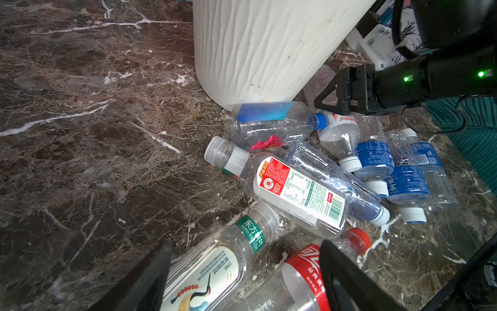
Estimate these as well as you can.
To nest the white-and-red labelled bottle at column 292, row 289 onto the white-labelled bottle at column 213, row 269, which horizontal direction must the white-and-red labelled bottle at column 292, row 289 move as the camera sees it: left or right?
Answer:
left
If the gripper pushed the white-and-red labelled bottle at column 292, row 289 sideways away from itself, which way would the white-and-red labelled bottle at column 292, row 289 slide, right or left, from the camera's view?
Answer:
right
